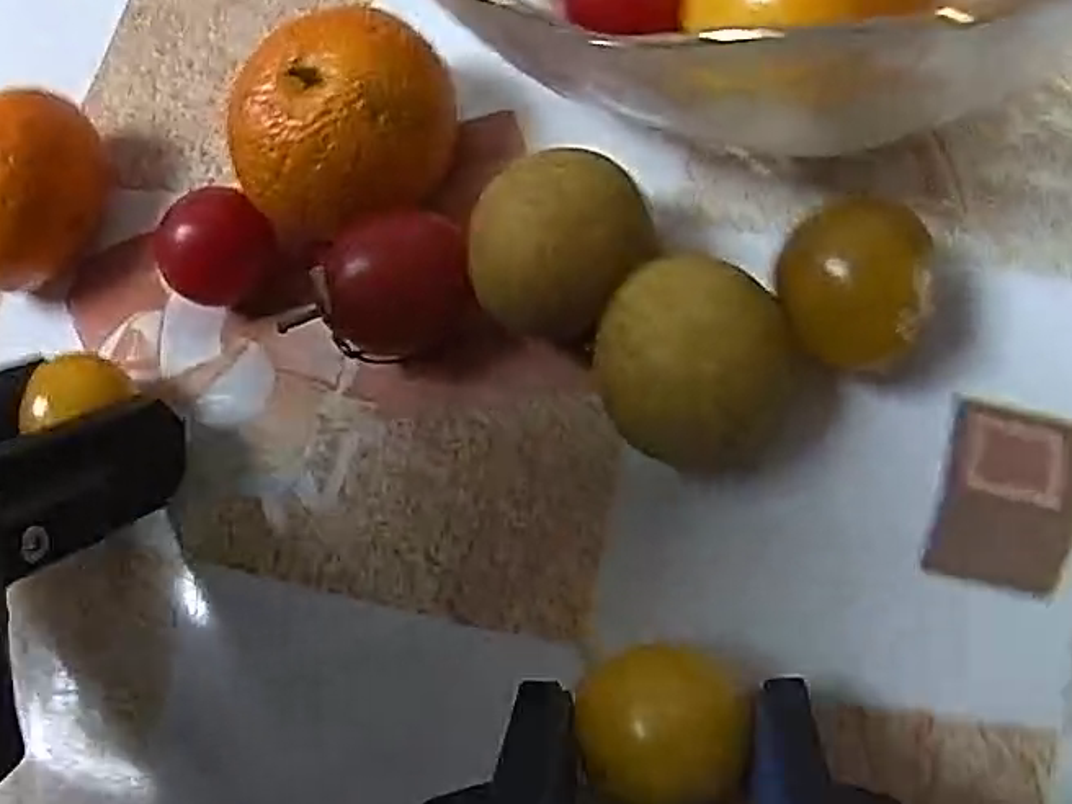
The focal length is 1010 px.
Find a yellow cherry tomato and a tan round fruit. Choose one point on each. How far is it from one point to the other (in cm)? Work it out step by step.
Yellow cherry tomato: pixel (75, 383), depth ≈ 14.0 cm
Tan round fruit: pixel (566, 219), depth ≈ 12.9 cm
Gap across the image ≈ 8.2 cm
Depth gap = 14.0 - 12.9 = 1.1 cm
Total distance = √(gap across the image² + depth gap²) = √(8.2² + 1.1²) = 8.3 cm
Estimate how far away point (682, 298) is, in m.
0.122
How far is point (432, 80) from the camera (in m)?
0.140
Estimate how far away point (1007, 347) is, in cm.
13.8
